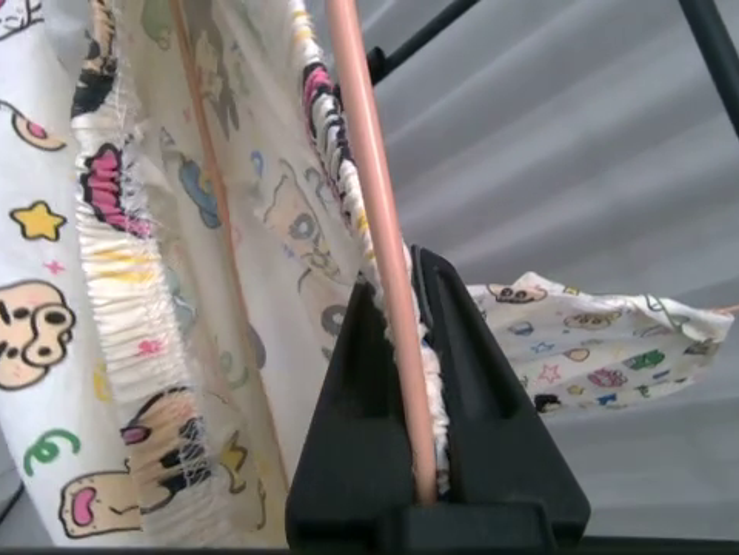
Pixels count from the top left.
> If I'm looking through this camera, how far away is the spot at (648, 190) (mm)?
1061 millimetres
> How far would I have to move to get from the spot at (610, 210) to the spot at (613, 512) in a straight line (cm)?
67.6 centimetres
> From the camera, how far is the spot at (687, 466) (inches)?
39.6 inches
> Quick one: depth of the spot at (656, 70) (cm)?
104.0 centimetres
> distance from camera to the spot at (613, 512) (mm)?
1112 millimetres
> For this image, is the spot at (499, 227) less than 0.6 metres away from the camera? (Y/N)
N
